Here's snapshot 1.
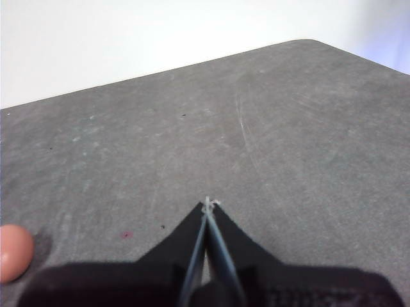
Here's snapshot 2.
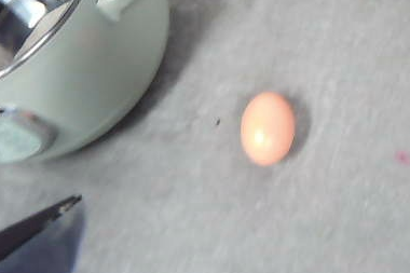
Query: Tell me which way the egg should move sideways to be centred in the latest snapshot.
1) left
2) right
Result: 1)
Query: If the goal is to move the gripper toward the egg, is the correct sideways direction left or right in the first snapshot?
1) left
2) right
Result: 1)
